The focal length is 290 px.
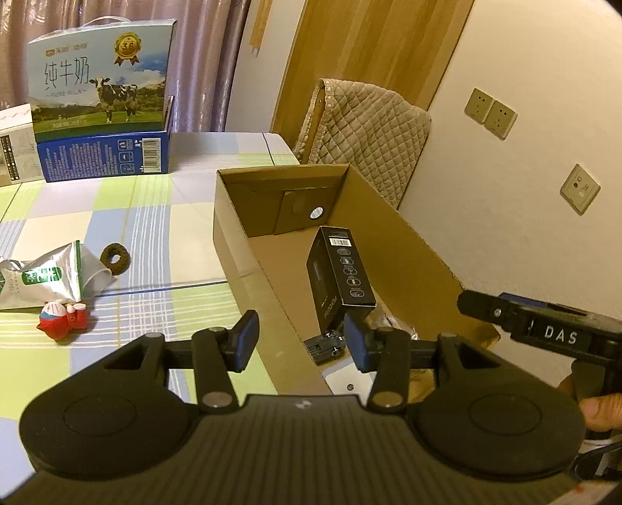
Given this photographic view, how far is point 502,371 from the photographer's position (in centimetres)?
6.1

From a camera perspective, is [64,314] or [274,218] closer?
[64,314]

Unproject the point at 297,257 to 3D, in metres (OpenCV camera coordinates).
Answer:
(-0.008, 0.017, 0.456)

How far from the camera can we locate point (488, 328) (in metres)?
0.271

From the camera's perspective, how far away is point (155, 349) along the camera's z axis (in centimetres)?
8.1

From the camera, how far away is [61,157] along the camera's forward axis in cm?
38.8

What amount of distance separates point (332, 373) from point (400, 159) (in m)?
0.766

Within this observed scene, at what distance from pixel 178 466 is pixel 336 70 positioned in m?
0.807

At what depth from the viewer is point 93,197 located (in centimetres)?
42.2

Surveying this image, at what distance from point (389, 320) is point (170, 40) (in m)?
0.517

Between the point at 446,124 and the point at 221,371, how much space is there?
0.952 metres

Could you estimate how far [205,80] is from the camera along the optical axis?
1227 mm

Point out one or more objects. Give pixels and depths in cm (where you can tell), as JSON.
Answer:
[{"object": "brown ring", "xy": [115, 258]}, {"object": "black carton", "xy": [342, 272], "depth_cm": 34.4}, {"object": "bench", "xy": [155, 217], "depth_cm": 43.4}, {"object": "foil pouch", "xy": [43, 278]}, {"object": "cardboard box", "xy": [389, 240], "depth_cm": 40.2}, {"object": "blue box", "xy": [105, 155], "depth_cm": 43.3}]

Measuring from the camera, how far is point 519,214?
0.598m

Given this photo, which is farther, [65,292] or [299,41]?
[299,41]

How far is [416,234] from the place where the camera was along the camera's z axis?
356 mm

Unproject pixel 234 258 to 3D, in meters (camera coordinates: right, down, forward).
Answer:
(-0.078, 0.014, 0.326)

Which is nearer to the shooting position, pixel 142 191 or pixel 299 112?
pixel 142 191
